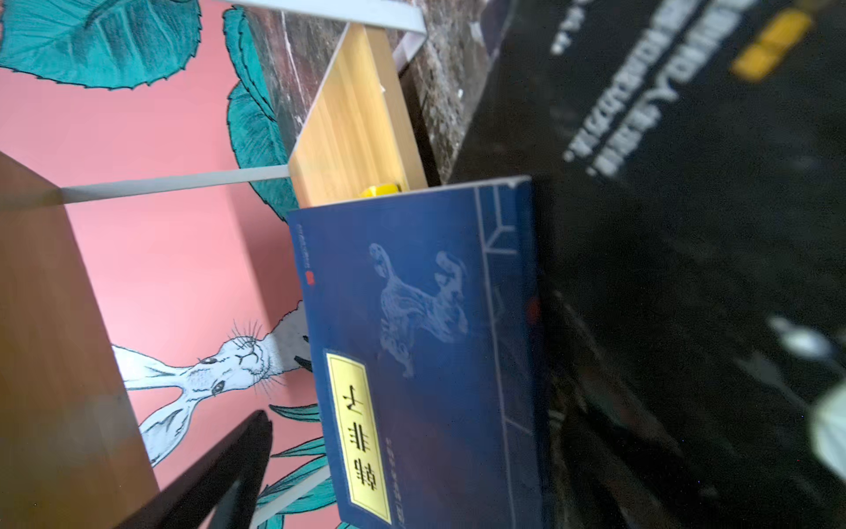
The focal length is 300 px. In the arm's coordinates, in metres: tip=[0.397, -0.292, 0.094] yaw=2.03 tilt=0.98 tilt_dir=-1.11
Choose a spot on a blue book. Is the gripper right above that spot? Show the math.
Blue book: at (415, 267)
Spot straight below the gripper: (452, 400)
Offset right in the image ≈ -0.021 m
Offset up in the image ≈ 0.041 m
Image right, in the arm's axes = (cos(yaw), sin(yaw)) = (cos(2.03), sin(2.03)) = (-0.443, 0.896)
Image up, in the arm's axes = (-sin(yaw), cos(yaw)) = (-0.896, -0.443)
Move = offset right × image right + offset up × image up = -0.021 × (-0.443, 0.896) + 0.041 × (-0.896, -0.443) = (-0.027, -0.037) m
New position = tip + move = (0.397, -0.292) + (-0.027, -0.037) = (0.370, -0.329) m
Length of the move = √((-0.027)² + (-0.037)²) = 0.046 m
Lined up (within 0.02 m)? 0.046 ≥ 0.02, so no
